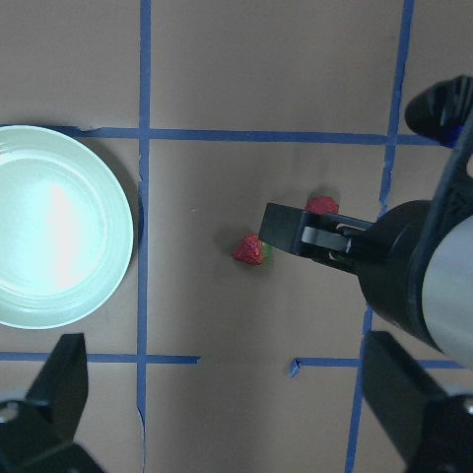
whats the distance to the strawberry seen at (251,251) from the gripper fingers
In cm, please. 28.1 cm
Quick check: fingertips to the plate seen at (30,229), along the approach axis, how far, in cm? 29.0 cm
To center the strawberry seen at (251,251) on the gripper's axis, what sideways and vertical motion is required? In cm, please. right: 4.0 cm; down: 3.5 cm
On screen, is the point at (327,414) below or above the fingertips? below
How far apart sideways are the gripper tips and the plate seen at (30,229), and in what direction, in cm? left: 17.5 cm
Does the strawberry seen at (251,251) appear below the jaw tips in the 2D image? no
